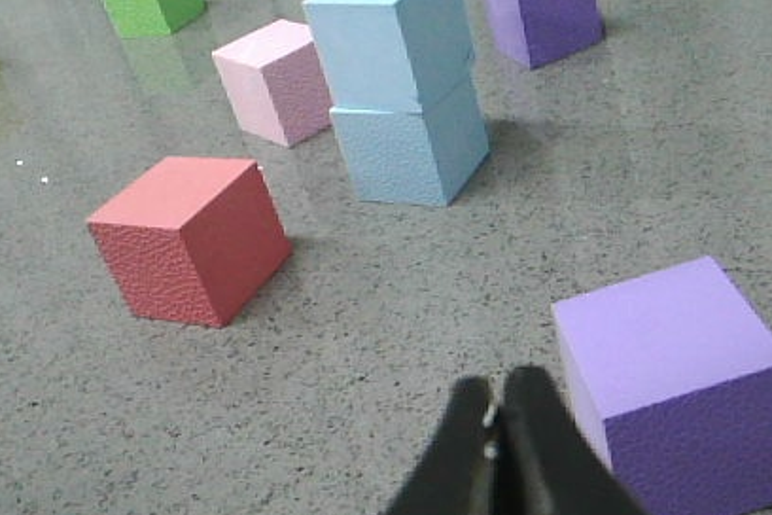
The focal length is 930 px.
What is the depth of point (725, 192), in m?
0.474
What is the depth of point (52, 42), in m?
0.922
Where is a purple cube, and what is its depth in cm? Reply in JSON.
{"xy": [678, 372], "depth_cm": 28.8}
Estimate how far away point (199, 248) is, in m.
0.444
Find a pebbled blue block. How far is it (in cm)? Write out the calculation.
Location: (392, 29)
Endpoints: (320, 55), (467, 18)
Apparent span = sqrt((467 - 320)**2 + (55 - 18)**2) = 152 px
Real span ~ 8.2 cm
Depth = focal length * real span / apparent span = 930 * 8.2 / 152 = 50.2 cm
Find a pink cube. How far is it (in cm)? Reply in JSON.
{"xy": [269, 72], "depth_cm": 59.3}
